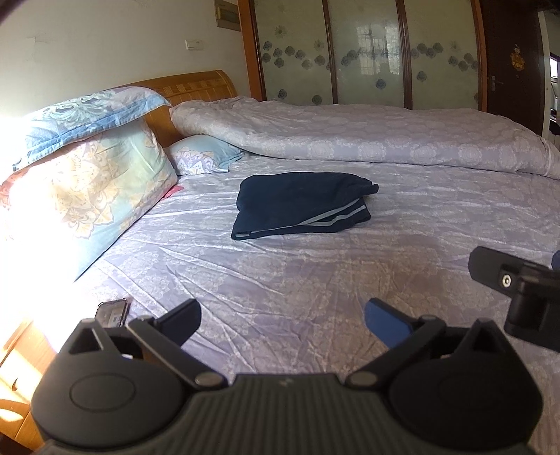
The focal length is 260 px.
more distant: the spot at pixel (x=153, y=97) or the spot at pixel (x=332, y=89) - the spot at pixel (x=332, y=89)
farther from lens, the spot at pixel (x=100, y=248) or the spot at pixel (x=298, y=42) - the spot at pixel (x=298, y=42)
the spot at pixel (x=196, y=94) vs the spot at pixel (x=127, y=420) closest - the spot at pixel (x=127, y=420)
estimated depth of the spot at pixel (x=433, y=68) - 1.50 meters
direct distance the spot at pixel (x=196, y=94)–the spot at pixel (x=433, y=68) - 1.80 meters
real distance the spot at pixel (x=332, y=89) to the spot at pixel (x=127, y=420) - 2.36 meters
